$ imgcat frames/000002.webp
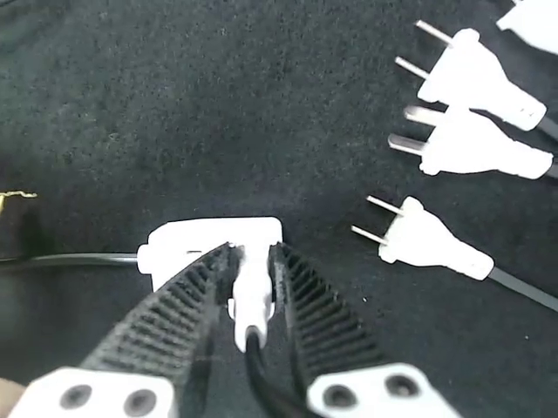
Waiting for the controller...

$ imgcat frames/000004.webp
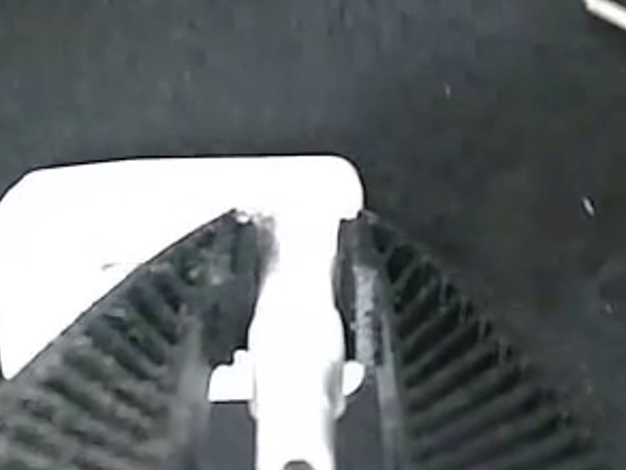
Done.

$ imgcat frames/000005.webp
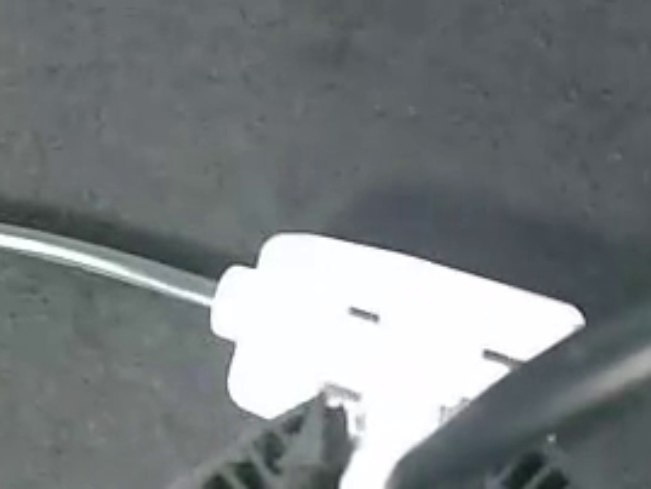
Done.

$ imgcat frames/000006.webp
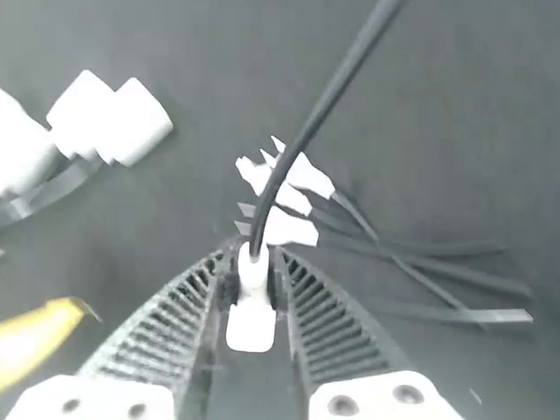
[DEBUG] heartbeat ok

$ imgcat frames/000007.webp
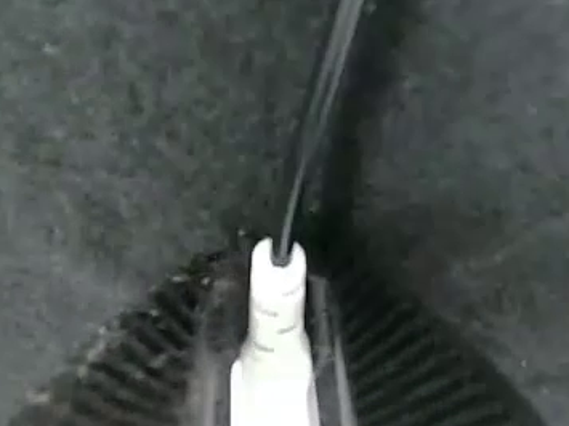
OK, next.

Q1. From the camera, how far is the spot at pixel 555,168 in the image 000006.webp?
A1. 26.5 centimetres.

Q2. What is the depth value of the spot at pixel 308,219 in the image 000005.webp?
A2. 17.9 centimetres.

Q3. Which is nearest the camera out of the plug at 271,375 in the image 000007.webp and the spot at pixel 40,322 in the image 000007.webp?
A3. The plug at 271,375 in the image 000007.webp.

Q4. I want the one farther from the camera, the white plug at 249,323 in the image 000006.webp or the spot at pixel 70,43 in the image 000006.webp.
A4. The spot at pixel 70,43 in the image 000006.webp.

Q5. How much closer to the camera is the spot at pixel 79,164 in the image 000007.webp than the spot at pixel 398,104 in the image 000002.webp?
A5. 2.3 centimetres.

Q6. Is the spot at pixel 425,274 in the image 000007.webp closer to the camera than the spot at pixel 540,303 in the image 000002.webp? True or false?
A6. True.

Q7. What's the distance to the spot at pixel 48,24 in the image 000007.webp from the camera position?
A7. 9.7 centimetres.

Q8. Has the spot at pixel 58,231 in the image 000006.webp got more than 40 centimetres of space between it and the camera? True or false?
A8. False.

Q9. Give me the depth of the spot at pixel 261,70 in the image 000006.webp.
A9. 29.9 centimetres.

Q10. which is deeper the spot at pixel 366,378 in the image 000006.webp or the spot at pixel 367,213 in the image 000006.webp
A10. The spot at pixel 367,213 in the image 000006.webp.

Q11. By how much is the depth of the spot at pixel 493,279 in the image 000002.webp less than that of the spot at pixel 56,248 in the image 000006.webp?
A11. 13.3 centimetres.

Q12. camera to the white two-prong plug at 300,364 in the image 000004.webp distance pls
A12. 11.9 centimetres.

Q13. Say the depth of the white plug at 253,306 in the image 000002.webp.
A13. 11.8 centimetres.

